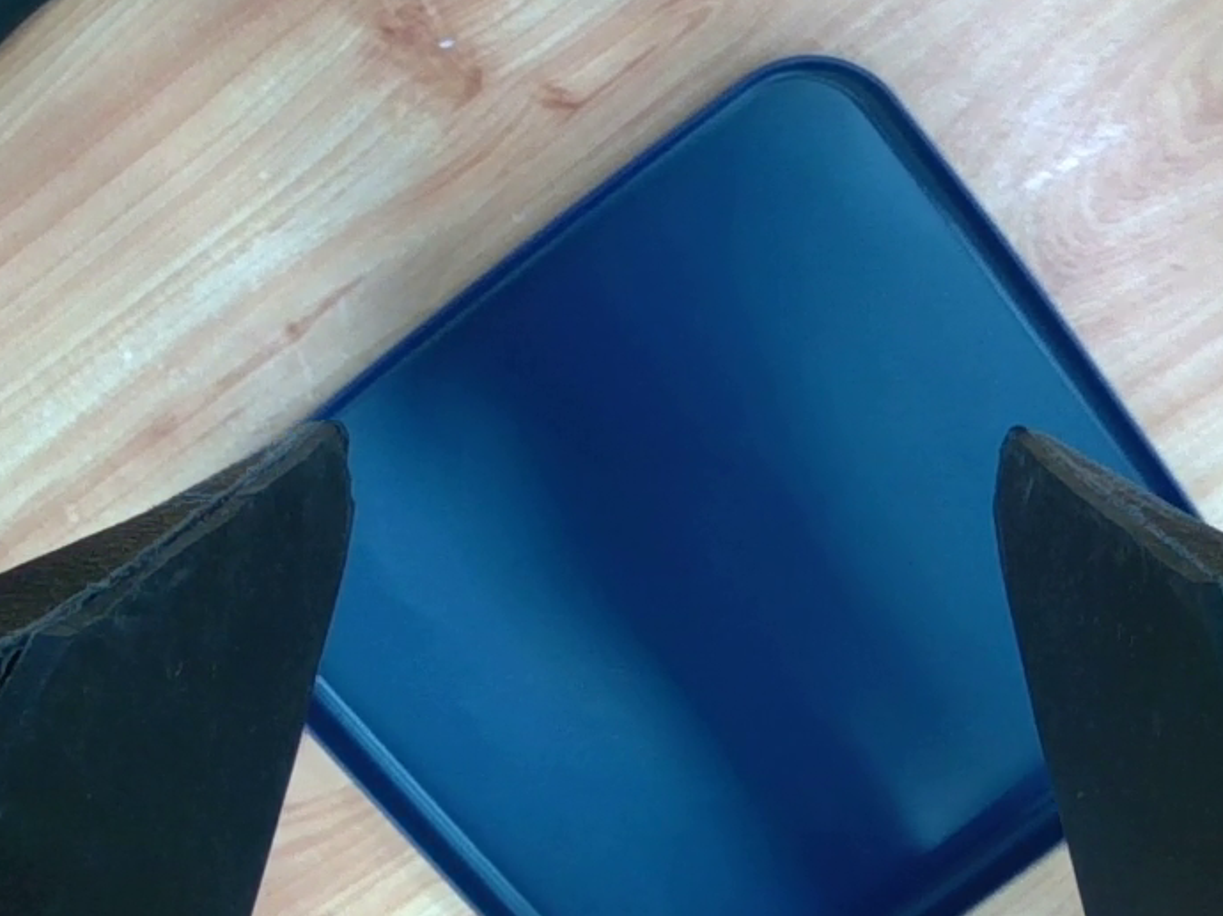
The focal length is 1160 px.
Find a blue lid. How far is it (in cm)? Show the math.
Location: (672, 707)
Opposite edges: (409, 834), (1068, 332)
Size in the image = √((1068 - 409)² + (834 - 332)²) = 828 px
True size ≈ 19.1 cm
Distance = focal length · true size / size in the image = 1160 · 19.1 / 828 = 26.8 cm
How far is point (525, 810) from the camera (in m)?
0.272
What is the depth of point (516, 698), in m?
0.268
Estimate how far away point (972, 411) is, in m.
0.262
